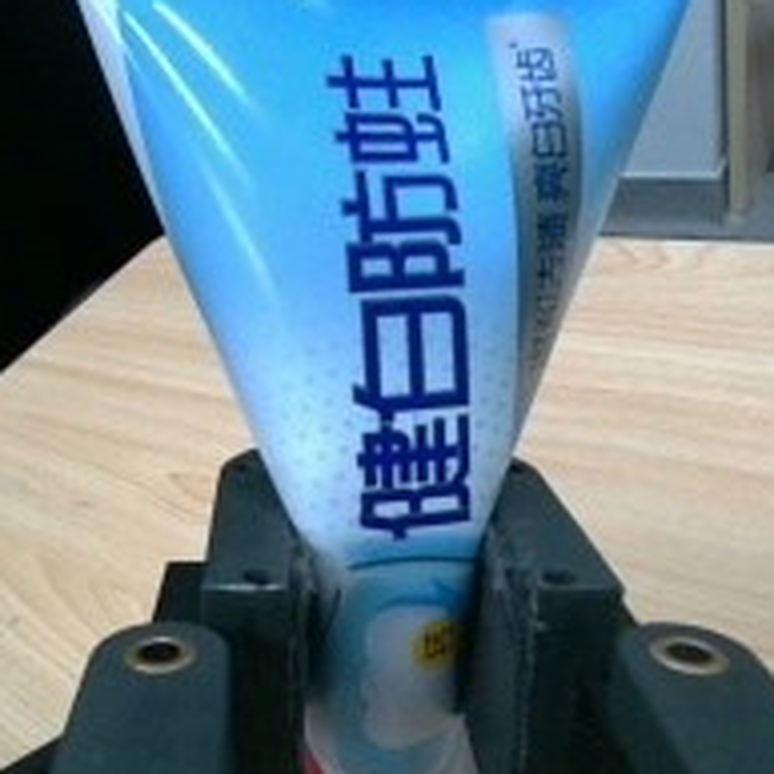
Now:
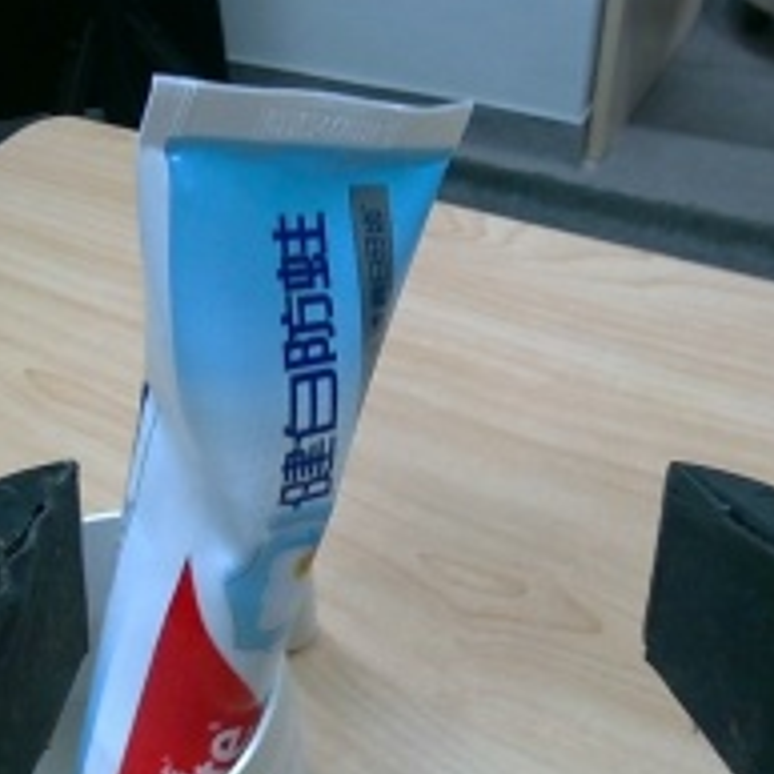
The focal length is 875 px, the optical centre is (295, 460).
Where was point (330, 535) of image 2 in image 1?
hidden
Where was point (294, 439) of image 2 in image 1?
moved
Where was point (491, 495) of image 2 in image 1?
[748, 551]
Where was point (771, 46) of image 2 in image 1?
out of view
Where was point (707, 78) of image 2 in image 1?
out of view
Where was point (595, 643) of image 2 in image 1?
out of view
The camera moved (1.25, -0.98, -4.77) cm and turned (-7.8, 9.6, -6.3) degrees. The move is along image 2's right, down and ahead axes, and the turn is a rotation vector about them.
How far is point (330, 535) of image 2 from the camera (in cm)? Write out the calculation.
In image 1: hidden, so can't triangulate
Depth by eye ≈ 30.4 cm
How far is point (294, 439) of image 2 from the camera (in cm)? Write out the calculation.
In image 1: it moved, so can't triangulate
Depth by eye ≈ 13.5 cm
